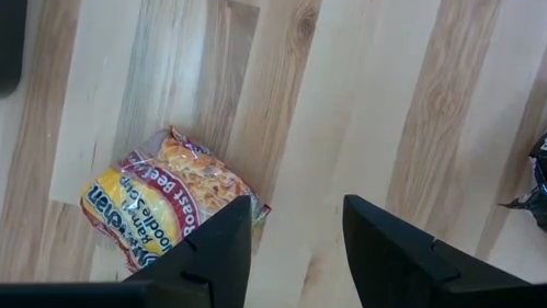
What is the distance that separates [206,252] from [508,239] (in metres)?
0.317

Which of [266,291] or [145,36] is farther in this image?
[266,291]

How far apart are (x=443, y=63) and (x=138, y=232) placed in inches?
10.13

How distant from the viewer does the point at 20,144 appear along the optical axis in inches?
10.64

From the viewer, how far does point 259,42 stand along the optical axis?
26.8 cm

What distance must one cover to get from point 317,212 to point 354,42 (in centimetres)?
13.6

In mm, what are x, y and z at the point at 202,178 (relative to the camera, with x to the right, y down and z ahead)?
(-49, 17, 244)

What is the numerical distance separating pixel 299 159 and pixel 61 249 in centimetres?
20.7

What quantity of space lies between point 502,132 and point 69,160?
34.5 centimetres

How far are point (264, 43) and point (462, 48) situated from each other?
0.152 metres

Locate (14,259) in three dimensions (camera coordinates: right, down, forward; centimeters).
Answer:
(-21.2, 8.6, 28.3)

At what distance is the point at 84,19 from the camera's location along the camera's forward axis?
10.22 inches

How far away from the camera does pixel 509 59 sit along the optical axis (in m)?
0.278

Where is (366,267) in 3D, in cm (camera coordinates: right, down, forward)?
(2.3, 2.8, 8.8)

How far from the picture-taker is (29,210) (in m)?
0.278

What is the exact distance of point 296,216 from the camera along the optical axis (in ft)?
0.948

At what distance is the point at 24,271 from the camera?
284mm

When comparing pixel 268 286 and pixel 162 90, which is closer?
pixel 162 90

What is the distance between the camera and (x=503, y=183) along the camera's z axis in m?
0.293

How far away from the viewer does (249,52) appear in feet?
0.882
